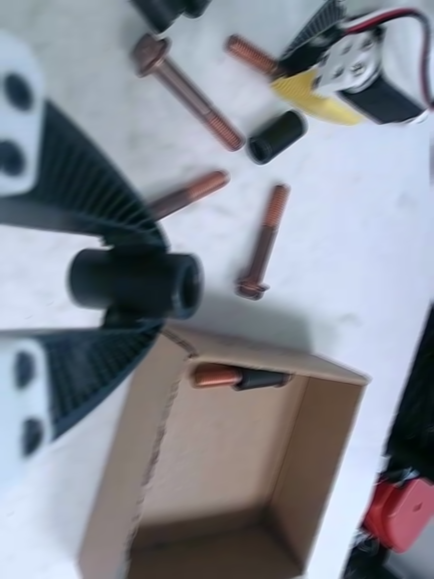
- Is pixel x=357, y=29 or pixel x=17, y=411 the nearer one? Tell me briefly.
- Pixel x=17, y=411 is nearer the lens.
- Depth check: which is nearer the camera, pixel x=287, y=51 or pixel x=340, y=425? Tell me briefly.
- I'd say pixel x=287, y=51.
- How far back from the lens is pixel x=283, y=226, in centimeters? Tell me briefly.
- Estimated at 27.6 cm.
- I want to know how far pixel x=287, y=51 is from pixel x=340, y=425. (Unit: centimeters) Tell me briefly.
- Straight line: 24.3 cm.
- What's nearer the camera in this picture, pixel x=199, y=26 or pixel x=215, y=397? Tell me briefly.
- pixel x=199, y=26
